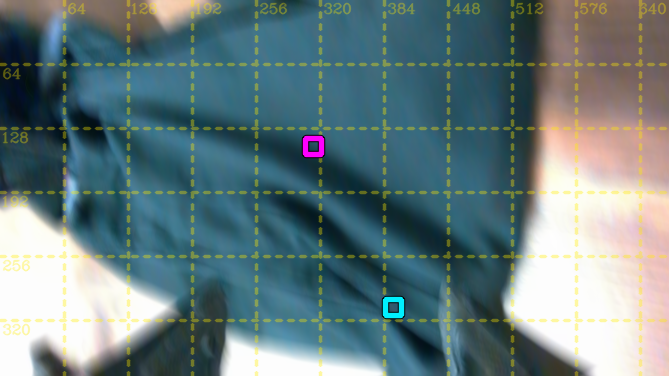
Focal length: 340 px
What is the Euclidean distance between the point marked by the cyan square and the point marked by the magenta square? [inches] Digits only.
4.0
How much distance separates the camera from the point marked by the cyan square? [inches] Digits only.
7.3
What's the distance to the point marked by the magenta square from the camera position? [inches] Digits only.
7.8
